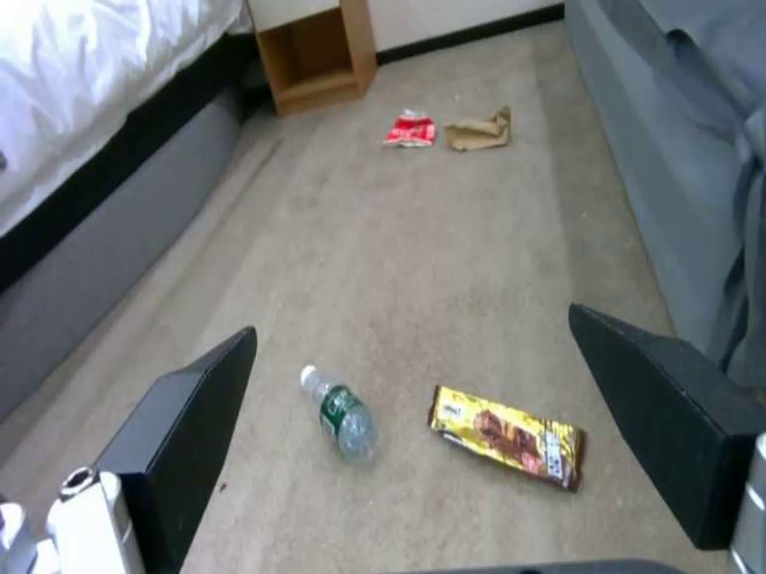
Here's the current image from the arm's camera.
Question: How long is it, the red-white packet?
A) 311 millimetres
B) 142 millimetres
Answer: B)

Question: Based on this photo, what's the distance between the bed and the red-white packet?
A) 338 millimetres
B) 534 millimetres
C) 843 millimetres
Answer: C)

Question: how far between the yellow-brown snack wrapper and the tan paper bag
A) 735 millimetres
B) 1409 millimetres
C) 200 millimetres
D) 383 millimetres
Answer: A)

